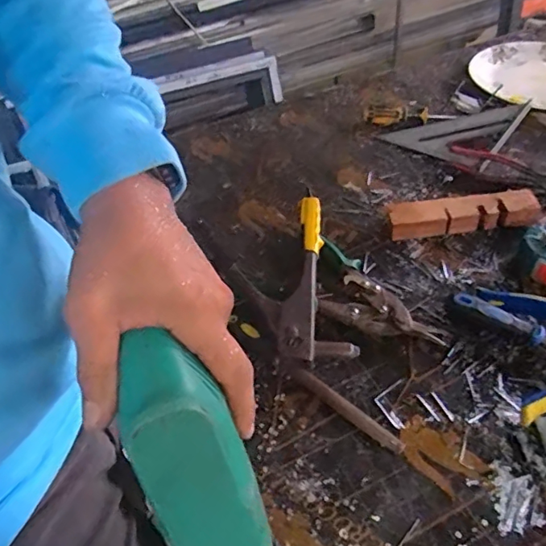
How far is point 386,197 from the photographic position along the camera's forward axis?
761 millimetres

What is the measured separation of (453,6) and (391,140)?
1266mm

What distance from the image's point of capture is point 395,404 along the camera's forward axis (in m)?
0.530

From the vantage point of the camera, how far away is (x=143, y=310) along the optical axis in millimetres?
289

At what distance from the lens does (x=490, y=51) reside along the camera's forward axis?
103.1cm

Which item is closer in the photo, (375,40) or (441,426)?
(441,426)

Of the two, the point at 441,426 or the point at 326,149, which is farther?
the point at 326,149

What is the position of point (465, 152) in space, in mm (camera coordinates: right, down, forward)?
(295, -184, 797)

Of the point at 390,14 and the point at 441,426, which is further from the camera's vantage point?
the point at 390,14

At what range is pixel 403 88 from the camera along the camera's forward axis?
960 millimetres

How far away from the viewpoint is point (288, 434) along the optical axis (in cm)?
51.5

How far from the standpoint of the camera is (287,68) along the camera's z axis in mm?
1759

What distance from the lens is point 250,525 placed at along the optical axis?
294 mm

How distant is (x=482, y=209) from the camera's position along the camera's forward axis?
68.0 centimetres

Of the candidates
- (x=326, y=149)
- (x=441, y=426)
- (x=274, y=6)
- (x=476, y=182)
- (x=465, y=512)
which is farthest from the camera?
(x=274, y=6)

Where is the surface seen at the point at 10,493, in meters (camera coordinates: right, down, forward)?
(-0.187, 0.157, 0.371)

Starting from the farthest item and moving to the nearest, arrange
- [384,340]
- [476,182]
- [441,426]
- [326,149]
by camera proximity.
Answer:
[326,149] → [476,182] → [384,340] → [441,426]

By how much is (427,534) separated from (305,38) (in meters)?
1.679

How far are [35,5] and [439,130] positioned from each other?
2.234 ft

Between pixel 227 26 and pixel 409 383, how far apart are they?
1.486 meters

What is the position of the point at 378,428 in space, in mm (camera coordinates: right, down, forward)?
(103, 152, 508)

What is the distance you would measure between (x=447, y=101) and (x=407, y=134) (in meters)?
0.135

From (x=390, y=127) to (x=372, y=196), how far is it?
18.2 centimetres
